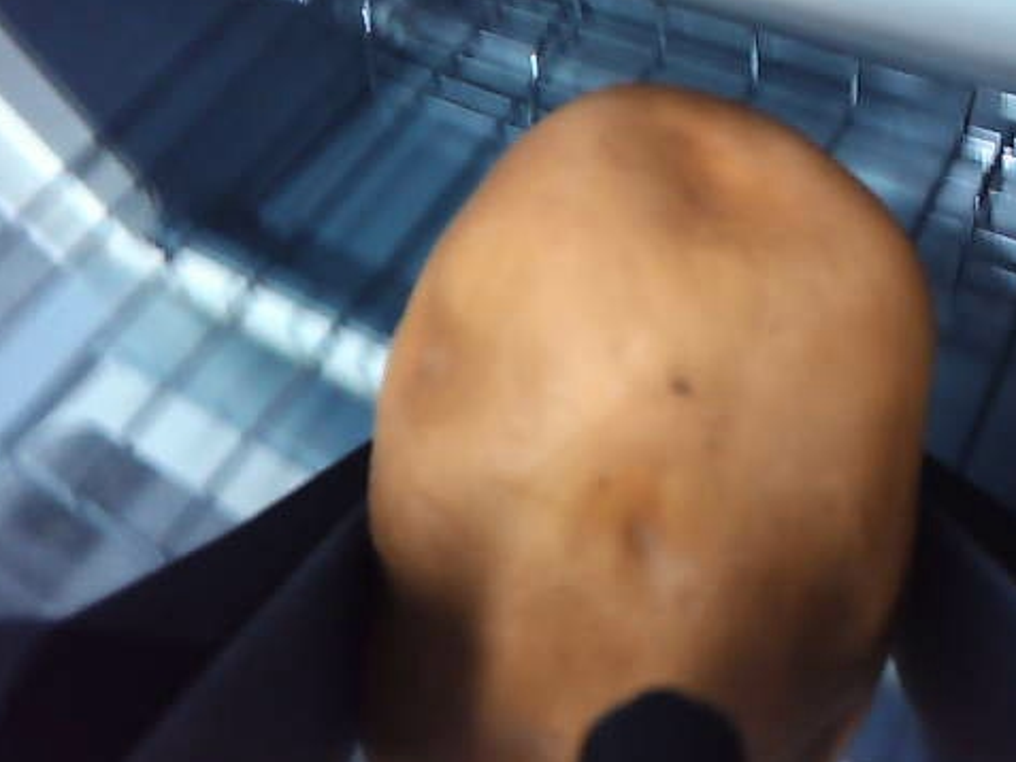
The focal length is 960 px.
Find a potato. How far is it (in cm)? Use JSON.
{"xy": [654, 454], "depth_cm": 8.3}
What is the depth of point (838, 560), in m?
0.089
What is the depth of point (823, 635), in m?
0.089
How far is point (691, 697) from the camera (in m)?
0.075
